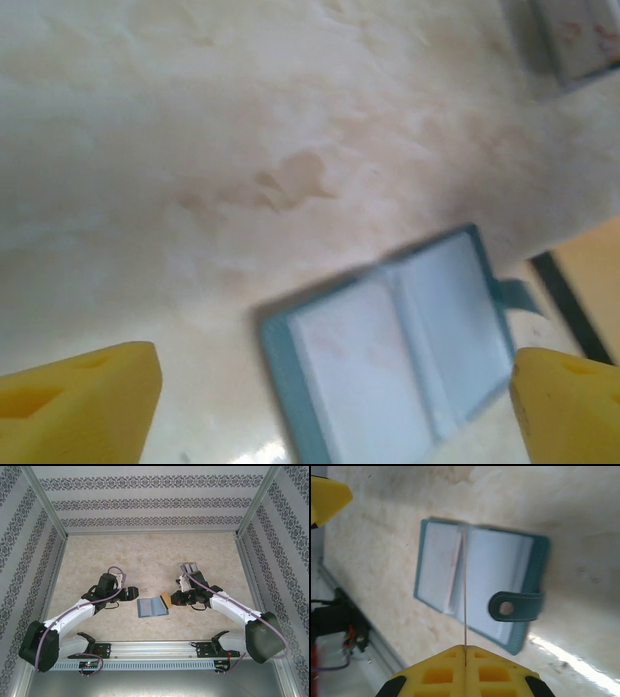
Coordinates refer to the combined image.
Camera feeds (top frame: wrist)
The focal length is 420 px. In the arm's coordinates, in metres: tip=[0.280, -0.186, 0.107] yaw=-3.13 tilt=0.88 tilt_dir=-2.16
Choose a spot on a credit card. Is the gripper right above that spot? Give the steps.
Credit card: at (608, 279)
Going straight down, the gripper lands at: (204, 339)
Offset right in the image ~ 0.163 m
Offset up in the image ~ 0.027 m
Image right, in the arm's axes = (cos(yaw), sin(yaw)) = (cos(-3.13), sin(-3.13)) = (-1.000, -0.012)
Image up, in the arm's axes = (-sin(yaw), cos(yaw)) = (0.012, -1.000)
Move = offset right * image right + offset up * image up = 0.163 * (-1.000, -0.012) + 0.027 * (0.012, -1.000) = (-0.163, -0.029) m
New position = tip + move = (0.280, -0.186) + (-0.163, -0.029) = (0.117, -0.215) m
Length of the move = sqrt((-0.163)**2 + (-0.029)**2) = 0.166 m
Lined up (within 0.02 m)? 0.166 >= 0.02, so no
